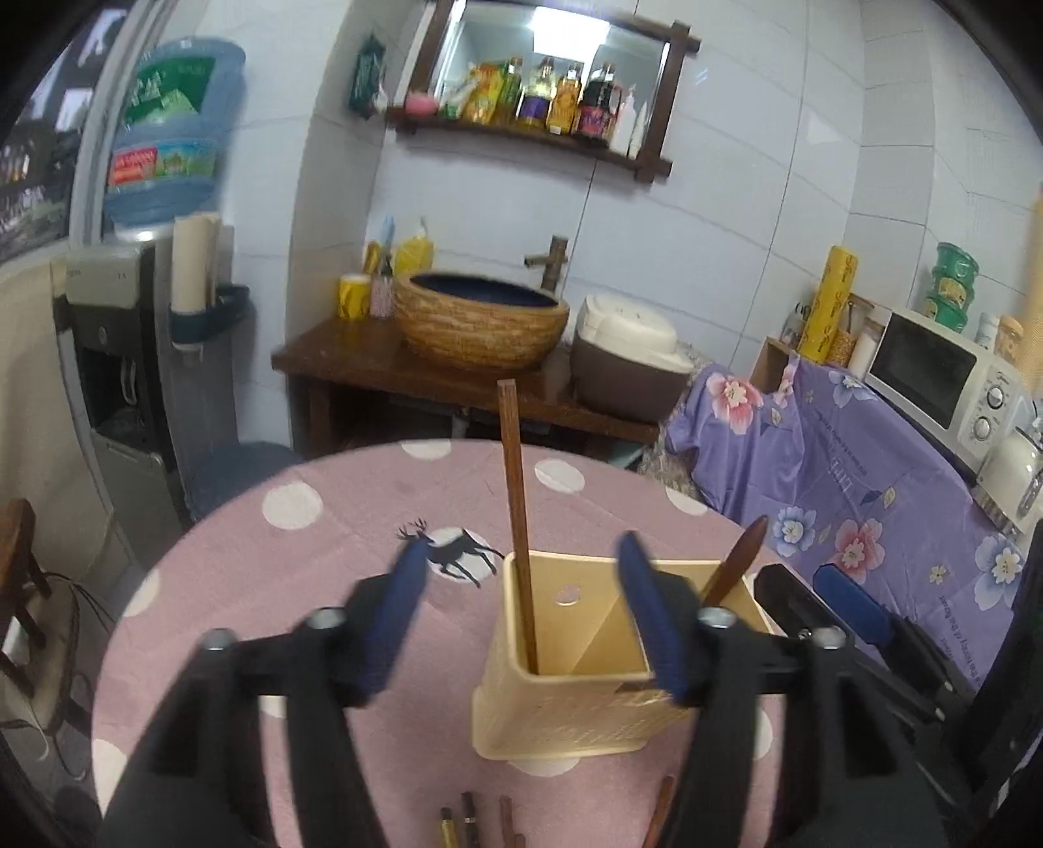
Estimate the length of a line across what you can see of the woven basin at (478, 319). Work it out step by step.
Real size: about 34.3 cm
Opposite edges: (392, 308), (557, 343)
Apparent size = sqrt((557 - 392)^2 + (343 - 308)^2) = 169 px
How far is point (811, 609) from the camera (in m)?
0.107
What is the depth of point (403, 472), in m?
0.466
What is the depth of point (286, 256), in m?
0.636
